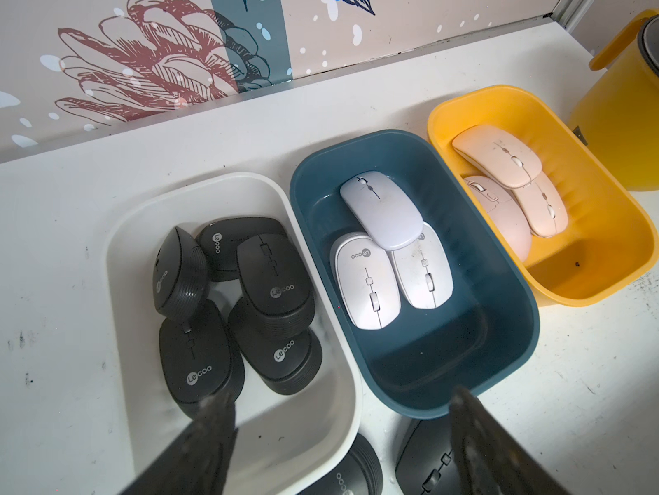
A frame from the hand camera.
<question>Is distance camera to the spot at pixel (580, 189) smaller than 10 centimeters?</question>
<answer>No.</answer>
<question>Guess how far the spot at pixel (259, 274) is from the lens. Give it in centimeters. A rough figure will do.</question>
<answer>Approx. 24 centimeters.</answer>
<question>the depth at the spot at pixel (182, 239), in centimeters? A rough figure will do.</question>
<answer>Approx. 26 centimeters.</answer>
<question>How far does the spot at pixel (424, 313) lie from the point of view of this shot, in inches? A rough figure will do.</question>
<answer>Approx. 11 inches.</answer>
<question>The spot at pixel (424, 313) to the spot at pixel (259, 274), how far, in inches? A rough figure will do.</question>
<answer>Approx. 7 inches.</answer>
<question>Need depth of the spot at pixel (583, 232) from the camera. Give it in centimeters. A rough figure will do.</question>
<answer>Approx. 33 centimeters.</answer>
